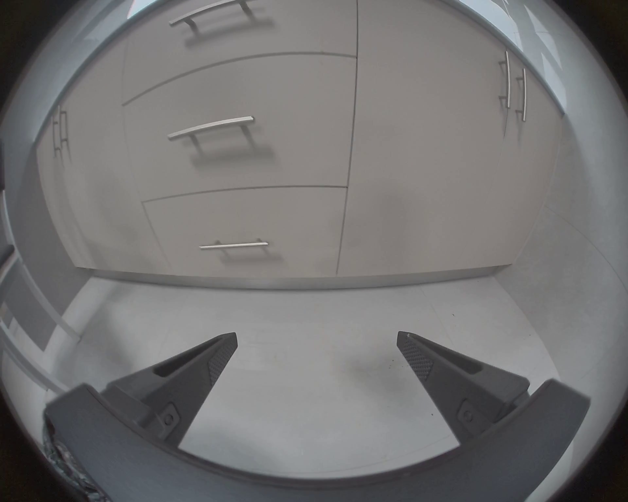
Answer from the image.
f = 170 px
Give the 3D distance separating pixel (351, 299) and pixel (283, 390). They're about 30.9 centimetres apart.
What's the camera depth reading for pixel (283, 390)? Its depth is about 29.1 centimetres.
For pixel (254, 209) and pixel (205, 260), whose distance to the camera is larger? Pixel (205, 260) is the more distant one.
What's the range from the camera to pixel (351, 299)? Depth: 49.6 centimetres.
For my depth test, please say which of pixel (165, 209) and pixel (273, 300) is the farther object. That would be pixel (273, 300).
